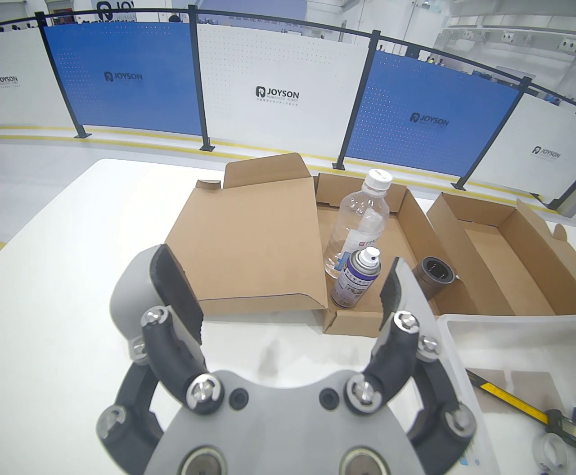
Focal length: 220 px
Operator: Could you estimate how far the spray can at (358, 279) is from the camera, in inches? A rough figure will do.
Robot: approx. 11 in
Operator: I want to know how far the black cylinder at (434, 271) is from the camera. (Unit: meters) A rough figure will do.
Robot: approx. 0.33 m
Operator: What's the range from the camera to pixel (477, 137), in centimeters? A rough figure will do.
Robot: approx. 202 cm
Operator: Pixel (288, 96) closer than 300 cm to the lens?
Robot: yes
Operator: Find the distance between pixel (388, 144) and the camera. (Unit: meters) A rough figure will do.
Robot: approx. 2.19 m
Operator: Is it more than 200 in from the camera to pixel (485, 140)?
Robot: no
